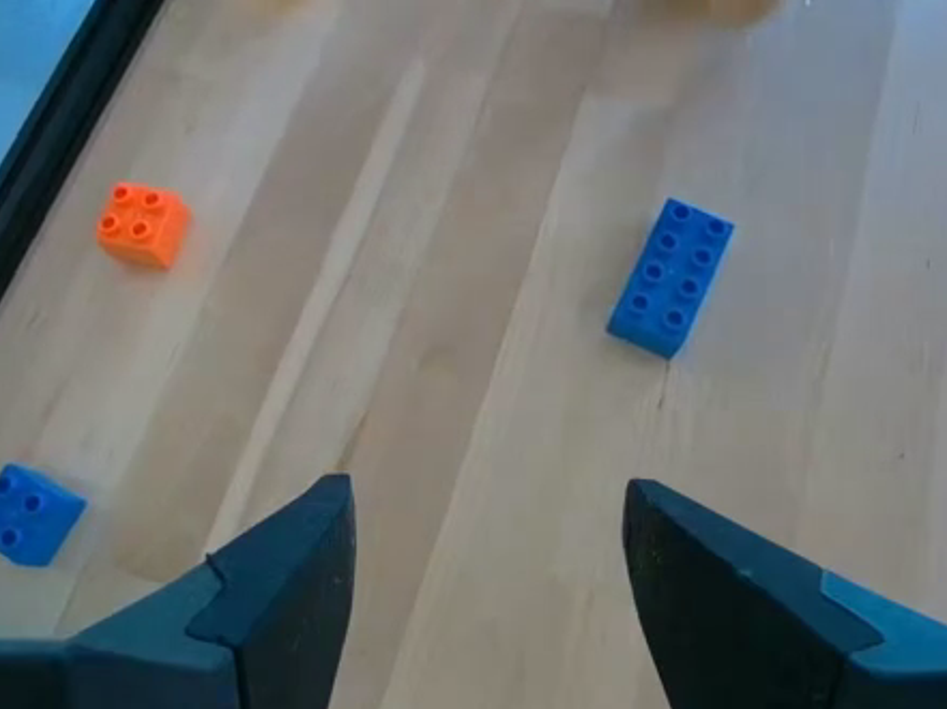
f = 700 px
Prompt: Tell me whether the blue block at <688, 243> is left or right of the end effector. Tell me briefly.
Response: Right, as far as I can tell.

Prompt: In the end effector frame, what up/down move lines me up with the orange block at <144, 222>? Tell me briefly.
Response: I'd say 1.9 centimetres up.

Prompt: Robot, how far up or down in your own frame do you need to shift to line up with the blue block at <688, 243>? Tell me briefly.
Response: Approximately 1.2 centimetres up.

